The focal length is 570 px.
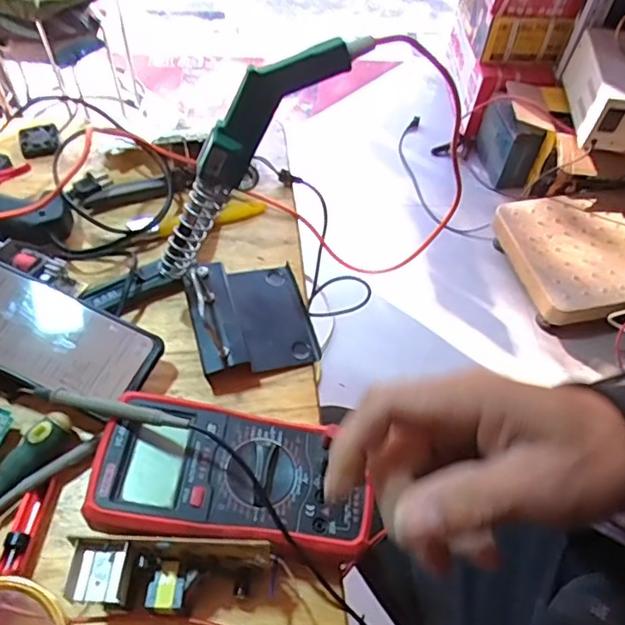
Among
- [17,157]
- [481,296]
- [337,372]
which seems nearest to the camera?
[17,157]

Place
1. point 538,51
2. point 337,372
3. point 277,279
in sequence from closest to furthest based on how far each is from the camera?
point 277,279
point 337,372
point 538,51

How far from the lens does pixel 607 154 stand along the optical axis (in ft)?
4.08

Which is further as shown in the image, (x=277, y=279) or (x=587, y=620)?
(x=277, y=279)

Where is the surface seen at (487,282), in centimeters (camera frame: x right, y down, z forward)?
(38.7, -6.6, 125.7)

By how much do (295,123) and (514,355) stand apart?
2.795ft

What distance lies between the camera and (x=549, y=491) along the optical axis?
0.736ft

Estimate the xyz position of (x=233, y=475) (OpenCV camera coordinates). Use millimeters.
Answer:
(-53, 108, 376)

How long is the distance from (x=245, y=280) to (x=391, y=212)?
0.93 metres

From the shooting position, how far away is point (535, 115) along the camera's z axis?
1267 mm

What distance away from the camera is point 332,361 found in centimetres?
109.8

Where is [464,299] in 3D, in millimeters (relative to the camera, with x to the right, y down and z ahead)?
(328, -29, 1222)

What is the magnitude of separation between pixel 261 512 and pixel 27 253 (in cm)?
30.4

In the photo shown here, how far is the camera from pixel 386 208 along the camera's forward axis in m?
1.40

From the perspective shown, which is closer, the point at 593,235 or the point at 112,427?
the point at 112,427

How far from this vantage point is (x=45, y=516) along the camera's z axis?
1.288 feet

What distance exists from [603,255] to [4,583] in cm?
120.9

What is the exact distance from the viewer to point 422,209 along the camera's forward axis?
1.40 metres

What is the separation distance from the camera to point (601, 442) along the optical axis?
0.24m

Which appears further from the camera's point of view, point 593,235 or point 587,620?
point 593,235

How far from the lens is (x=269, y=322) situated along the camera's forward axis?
0.49m

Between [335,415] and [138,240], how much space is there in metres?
0.32

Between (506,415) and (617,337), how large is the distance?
1012 millimetres
